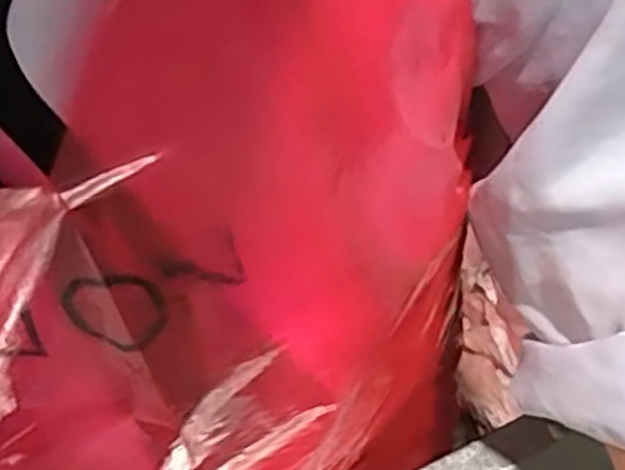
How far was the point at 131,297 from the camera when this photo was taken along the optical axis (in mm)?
243

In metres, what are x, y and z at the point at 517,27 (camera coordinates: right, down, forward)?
(0.080, -0.080, 0.331)

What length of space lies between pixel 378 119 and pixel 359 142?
0.010 meters

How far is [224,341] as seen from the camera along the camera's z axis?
272 mm

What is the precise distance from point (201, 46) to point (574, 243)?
22.4 cm

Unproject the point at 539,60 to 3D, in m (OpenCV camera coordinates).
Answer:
(0.092, -0.070, 0.344)

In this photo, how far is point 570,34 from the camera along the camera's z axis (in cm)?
32.6

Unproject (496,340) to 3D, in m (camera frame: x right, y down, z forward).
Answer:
(0.228, 0.131, 1.028)

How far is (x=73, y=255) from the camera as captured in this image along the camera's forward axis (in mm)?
231

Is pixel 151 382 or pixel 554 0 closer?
pixel 151 382

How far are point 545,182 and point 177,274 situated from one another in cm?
17.7

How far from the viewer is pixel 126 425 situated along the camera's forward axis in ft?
0.966

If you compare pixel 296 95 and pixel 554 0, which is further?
pixel 554 0

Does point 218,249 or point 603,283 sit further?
point 603,283

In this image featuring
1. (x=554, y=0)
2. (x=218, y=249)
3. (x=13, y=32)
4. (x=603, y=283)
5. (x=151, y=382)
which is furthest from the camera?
(x=603, y=283)

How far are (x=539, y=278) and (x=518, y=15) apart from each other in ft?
0.437

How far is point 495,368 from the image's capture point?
1.023m

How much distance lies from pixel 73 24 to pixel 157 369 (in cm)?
12.2

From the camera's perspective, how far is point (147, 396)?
28.2 centimetres

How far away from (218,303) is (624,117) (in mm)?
182

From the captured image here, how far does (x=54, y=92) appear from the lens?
198mm

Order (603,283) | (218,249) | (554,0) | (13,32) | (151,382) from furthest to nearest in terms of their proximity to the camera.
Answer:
(603,283) → (554,0) → (151,382) → (218,249) → (13,32)

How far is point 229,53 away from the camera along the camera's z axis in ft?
0.736
